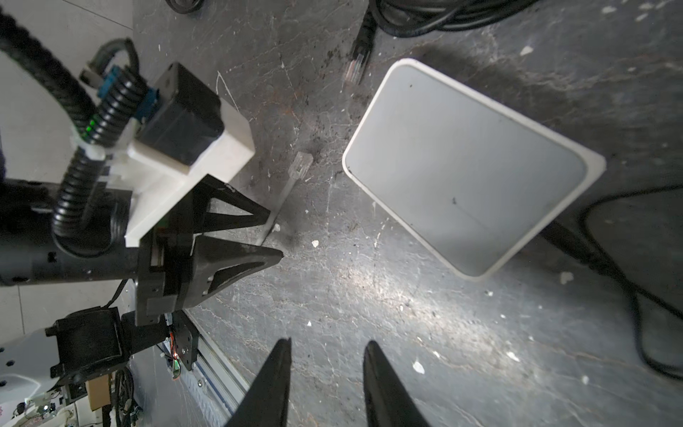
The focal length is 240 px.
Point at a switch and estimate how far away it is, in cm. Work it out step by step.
Pixel: (470, 166)
Edge pixels: (360, 123), (547, 225)
Apparent size = √((547 − 360)² + (225 − 123)²) = 213 px
Real size ≈ 10.3 cm
Distance from the camera = focal length × real size / apparent size = 240 × 10.3 / 213 = 11.6 cm
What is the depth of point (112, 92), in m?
0.091
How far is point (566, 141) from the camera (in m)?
0.094
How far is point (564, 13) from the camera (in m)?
0.106
